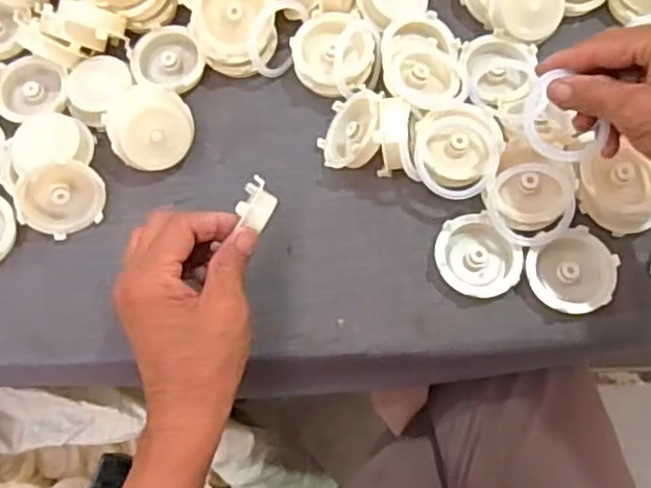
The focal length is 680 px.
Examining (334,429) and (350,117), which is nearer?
(350,117)

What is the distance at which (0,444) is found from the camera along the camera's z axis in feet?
2.007

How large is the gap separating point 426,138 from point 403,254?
0.083m

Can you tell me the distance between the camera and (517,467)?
53.4cm

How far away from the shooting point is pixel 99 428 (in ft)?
2.020

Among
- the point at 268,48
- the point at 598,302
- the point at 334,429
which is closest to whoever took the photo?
the point at 598,302

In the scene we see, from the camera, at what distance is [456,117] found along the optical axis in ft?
1.573

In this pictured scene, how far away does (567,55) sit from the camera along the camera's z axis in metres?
0.408

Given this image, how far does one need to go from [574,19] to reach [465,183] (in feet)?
0.598

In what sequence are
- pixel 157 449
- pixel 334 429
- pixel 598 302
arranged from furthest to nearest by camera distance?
pixel 334 429, pixel 598 302, pixel 157 449

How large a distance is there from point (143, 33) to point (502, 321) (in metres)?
0.350

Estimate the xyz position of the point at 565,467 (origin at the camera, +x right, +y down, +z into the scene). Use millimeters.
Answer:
(183, 170, 518)

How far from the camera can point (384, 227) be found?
0.484 m

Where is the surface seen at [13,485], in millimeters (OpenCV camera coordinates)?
(-314, 243, 684)

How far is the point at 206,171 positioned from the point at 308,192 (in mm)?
80

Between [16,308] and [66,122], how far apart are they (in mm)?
138

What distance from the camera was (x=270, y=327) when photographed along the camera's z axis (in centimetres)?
46.8

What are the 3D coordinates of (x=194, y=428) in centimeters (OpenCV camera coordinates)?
(-6.9, 9.7, 36.0)

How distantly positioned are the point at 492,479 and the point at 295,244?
0.249 m

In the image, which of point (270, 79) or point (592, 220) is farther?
point (270, 79)

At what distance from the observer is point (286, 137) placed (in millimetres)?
519

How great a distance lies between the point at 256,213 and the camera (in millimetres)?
417

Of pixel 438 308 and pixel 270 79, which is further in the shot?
pixel 270 79
